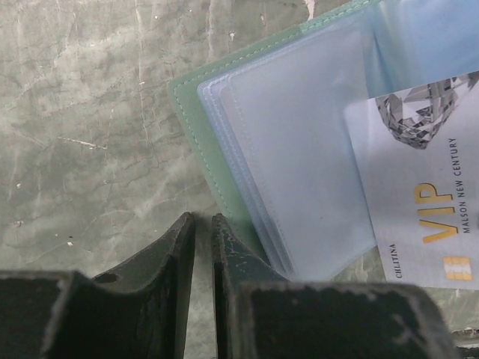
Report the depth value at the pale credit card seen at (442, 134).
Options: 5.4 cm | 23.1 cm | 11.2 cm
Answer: 11.2 cm
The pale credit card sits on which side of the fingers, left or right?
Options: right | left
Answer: right
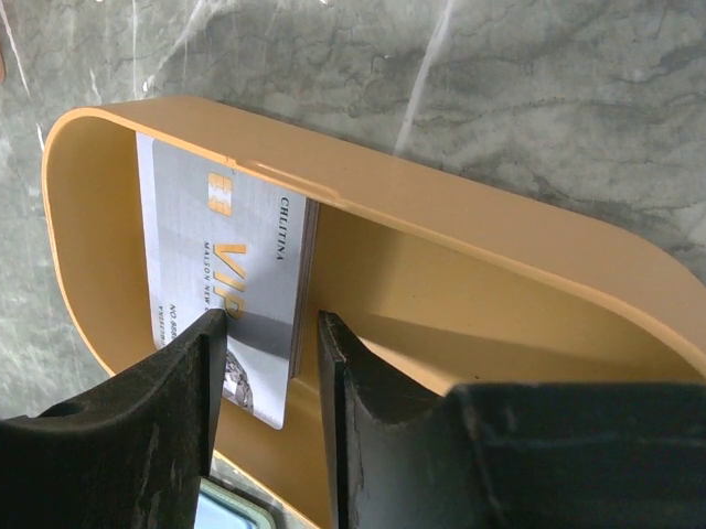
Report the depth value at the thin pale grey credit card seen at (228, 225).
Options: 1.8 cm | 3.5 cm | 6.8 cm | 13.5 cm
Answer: 13.5 cm
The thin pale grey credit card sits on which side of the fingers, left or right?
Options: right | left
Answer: left
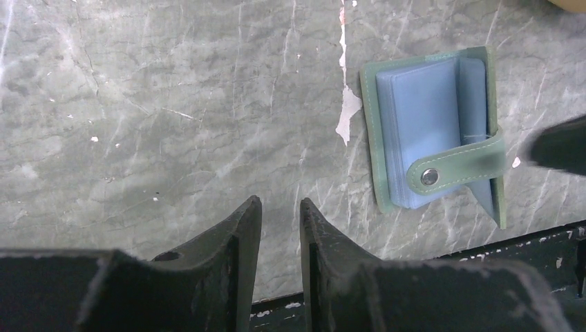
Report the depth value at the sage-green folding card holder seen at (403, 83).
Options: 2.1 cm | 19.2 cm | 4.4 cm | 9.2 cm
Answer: 19.2 cm
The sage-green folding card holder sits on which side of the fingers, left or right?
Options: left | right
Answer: right
